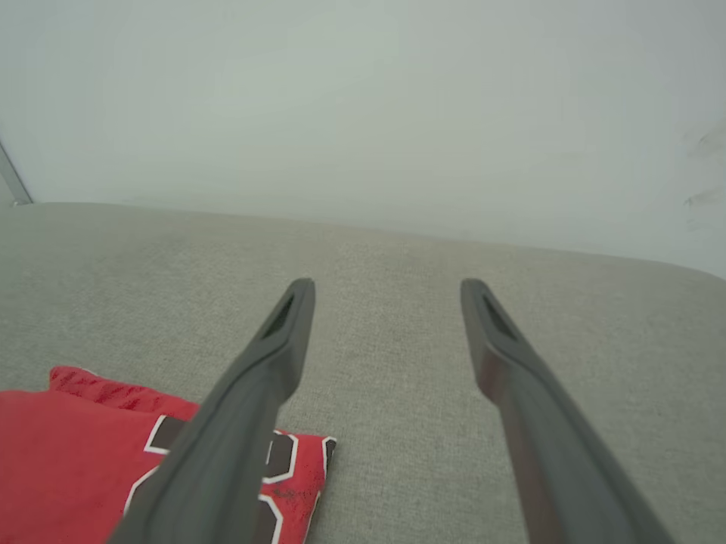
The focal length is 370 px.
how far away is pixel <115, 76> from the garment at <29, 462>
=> 701 millimetres
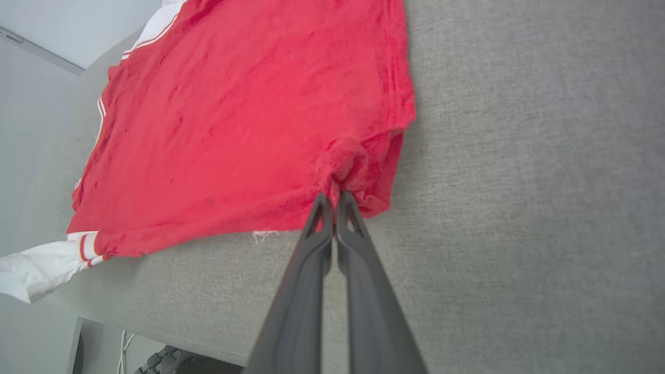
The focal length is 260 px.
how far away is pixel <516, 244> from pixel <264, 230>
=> 164 millimetres
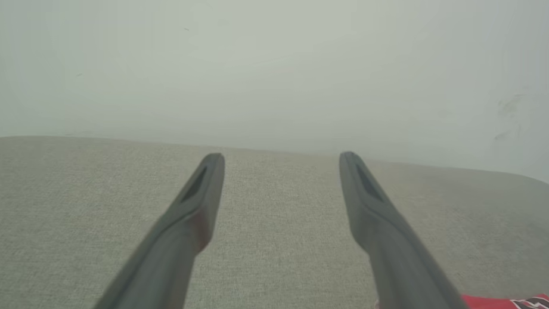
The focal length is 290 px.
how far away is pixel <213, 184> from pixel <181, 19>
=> 572 millimetres
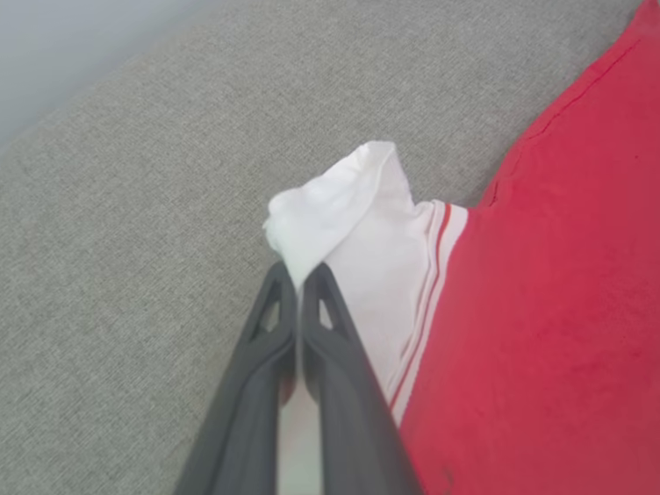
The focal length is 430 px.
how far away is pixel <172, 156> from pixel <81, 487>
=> 174 millimetres
